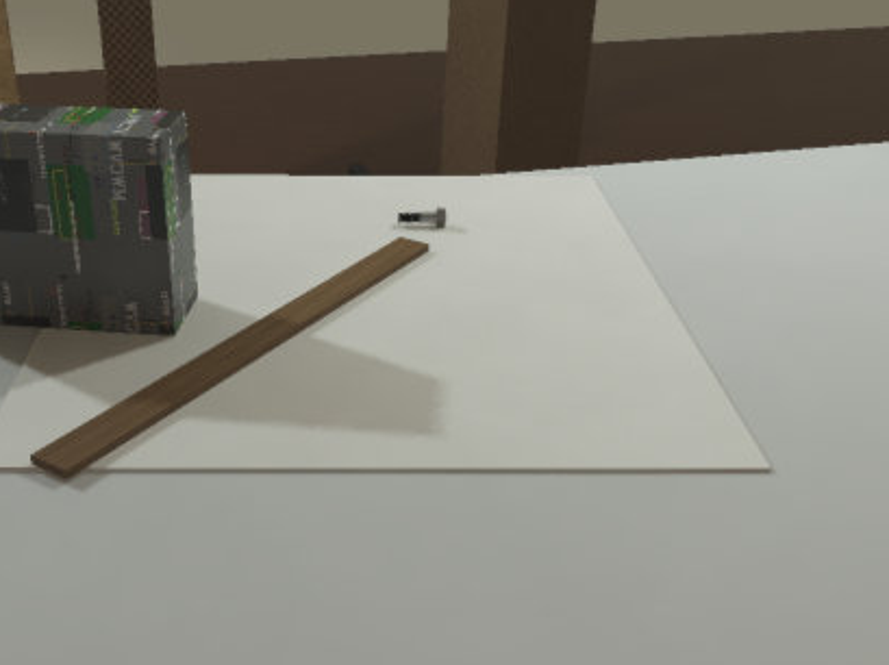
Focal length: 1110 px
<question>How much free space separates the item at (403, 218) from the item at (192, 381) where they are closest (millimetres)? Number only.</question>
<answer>21</answer>
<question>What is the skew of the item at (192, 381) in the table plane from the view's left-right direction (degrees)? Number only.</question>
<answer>61</answer>
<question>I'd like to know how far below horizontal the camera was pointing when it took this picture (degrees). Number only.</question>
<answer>26</answer>
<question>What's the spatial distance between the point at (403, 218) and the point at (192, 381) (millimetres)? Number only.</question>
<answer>195</answer>
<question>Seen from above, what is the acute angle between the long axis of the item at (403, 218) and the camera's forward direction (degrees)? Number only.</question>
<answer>82</answer>
